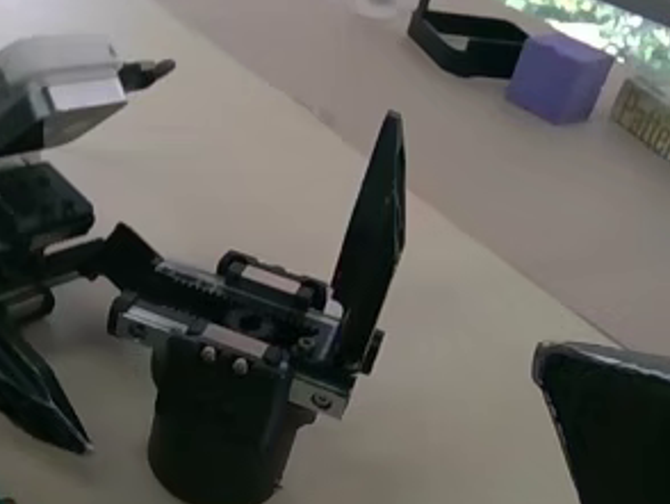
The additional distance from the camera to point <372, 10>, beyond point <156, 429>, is 523 mm.
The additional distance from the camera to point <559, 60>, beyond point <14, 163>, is 351 mm.
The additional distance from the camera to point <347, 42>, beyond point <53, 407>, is 446 mm.
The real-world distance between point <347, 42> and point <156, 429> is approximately 506 mm.
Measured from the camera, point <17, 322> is 324 mm away.
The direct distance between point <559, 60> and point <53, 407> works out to 494 mm.
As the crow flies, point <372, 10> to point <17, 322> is 558 mm.
